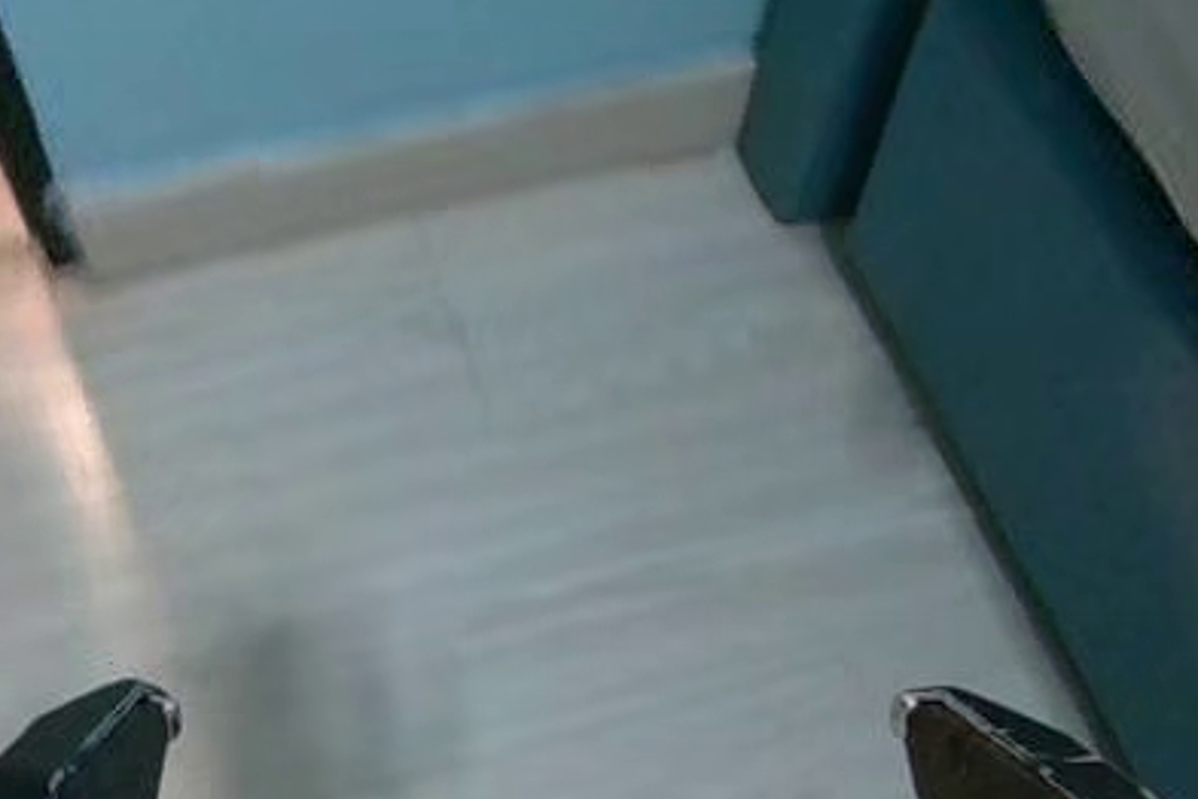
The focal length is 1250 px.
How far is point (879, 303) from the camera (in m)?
0.738
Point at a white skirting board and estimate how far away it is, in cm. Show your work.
Location: (260, 202)
Endpoints: (78, 236), (745, 106)
Size in pixels = √((745 - 78)² + (236 - 106)²) = 680 px
Physical size ≈ 42.2 cm
Distance = focal length · physical size / size in pixels = 1250 · 42.2 / 680 = 77.6 cm
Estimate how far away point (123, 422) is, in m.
0.737
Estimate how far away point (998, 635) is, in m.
0.673
